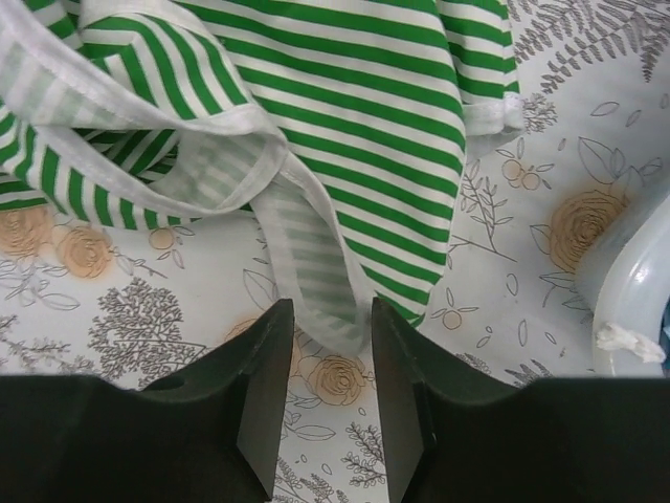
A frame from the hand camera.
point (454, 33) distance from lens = 150 millimetres
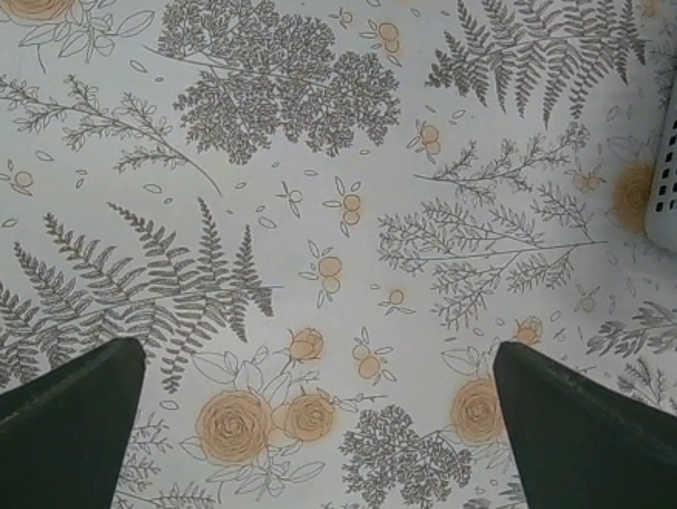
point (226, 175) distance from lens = 311 millimetres
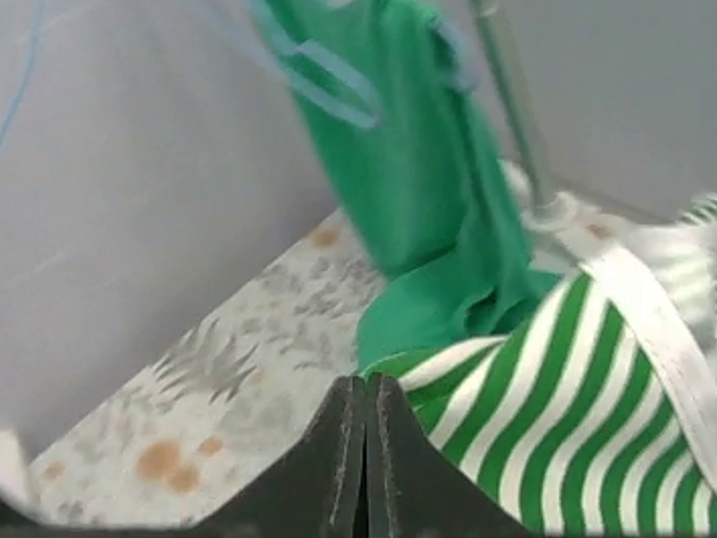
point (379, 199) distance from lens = 687 millimetres
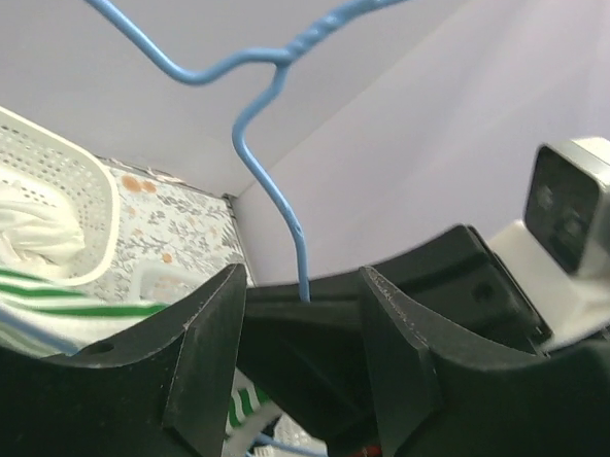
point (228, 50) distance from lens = 677 millimetres
